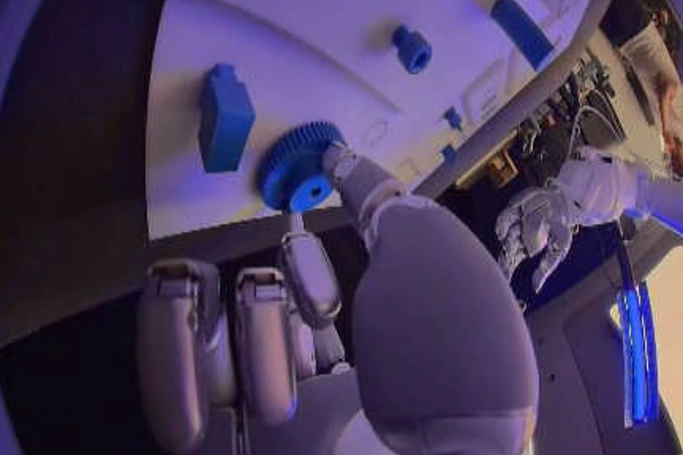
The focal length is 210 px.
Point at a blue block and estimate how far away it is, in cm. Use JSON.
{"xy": [226, 106], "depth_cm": 5.0}
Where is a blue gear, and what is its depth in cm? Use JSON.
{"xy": [290, 177], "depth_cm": 12.2}
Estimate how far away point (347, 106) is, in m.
0.111
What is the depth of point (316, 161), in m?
0.121
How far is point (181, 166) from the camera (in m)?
0.076
